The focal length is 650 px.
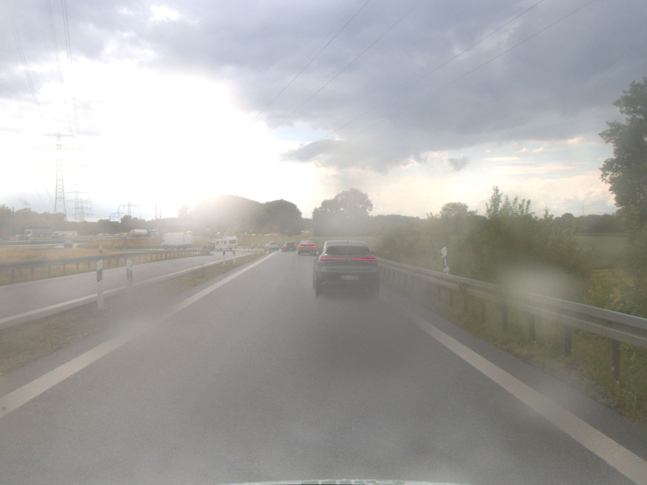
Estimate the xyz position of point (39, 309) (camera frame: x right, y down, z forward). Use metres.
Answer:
(-6.27, 1.41, 14.39)

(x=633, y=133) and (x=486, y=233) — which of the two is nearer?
(x=486, y=233)

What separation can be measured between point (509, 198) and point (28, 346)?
16388 millimetres

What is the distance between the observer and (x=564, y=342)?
916cm

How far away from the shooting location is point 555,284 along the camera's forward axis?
15.7 meters

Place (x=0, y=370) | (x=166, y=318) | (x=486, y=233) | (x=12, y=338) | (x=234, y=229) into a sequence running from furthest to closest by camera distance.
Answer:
(x=234, y=229) → (x=486, y=233) → (x=166, y=318) → (x=12, y=338) → (x=0, y=370)

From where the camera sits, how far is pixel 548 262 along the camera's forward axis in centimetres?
1630

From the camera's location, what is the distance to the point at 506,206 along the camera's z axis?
62.1 feet

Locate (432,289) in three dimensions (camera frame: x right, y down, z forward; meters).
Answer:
(3.11, 1.27, 18.58)

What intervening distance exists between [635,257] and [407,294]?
27.1ft

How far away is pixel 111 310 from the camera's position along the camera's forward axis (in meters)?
14.5

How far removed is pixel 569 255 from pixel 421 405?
11.0 meters

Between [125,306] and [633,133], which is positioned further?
[633,133]

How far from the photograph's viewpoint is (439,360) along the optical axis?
333 inches

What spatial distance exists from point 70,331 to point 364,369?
6.11m

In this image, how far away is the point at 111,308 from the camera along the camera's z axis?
48.7 ft

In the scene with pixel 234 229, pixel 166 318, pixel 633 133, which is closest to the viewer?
pixel 166 318

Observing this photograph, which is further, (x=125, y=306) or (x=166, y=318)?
(x=125, y=306)

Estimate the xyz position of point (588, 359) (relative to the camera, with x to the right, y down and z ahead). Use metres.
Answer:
(3.36, 1.41, 8.31)

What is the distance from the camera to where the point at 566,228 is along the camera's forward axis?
55.8ft

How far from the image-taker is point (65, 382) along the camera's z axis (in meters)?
6.98

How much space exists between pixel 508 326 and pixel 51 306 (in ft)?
33.9

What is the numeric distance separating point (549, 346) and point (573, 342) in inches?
18.7
